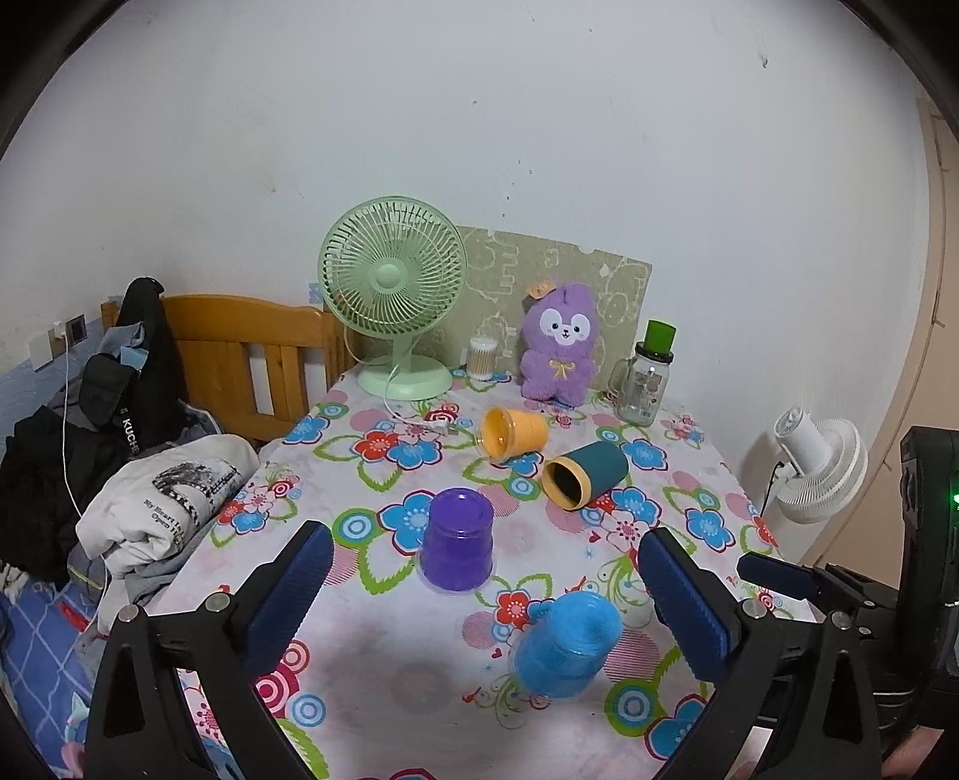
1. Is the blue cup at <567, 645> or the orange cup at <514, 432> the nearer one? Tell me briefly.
Looks like the blue cup.
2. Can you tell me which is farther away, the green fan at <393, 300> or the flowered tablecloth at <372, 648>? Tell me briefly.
The green fan is deeper.
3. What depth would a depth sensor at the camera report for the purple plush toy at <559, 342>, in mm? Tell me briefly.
623 millimeters, roughly.
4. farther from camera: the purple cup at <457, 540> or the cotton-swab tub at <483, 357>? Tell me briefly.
The cotton-swab tub.
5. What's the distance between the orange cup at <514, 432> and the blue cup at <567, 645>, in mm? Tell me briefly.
Just about 291 millimeters.
